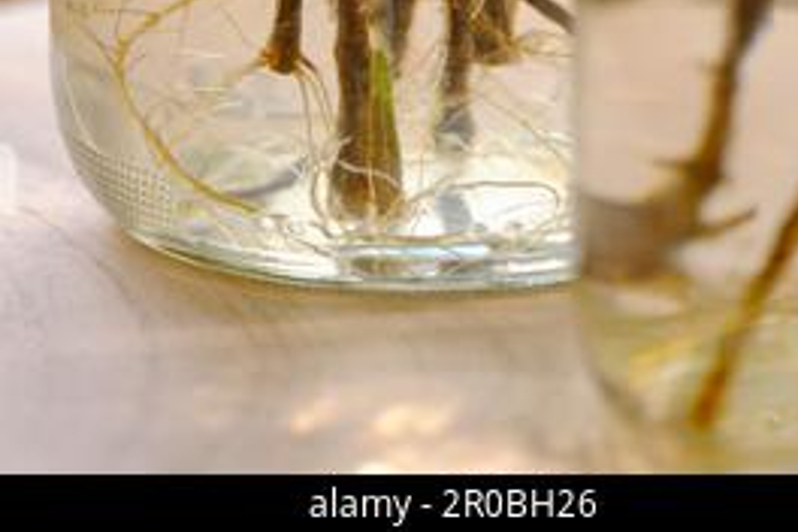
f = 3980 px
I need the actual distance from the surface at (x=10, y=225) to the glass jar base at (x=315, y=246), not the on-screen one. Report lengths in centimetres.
My estimate is 6.2 centimetres.
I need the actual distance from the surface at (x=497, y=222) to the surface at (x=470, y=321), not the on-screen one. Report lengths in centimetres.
My estimate is 1.5 centimetres.
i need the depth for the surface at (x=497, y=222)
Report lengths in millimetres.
About 567 millimetres from the camera.
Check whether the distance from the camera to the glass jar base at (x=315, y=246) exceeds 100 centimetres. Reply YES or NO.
NO
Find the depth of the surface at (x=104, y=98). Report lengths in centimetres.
59.0 centimetres or so.
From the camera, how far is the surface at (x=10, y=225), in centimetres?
I'd say 60.7 centimetres.
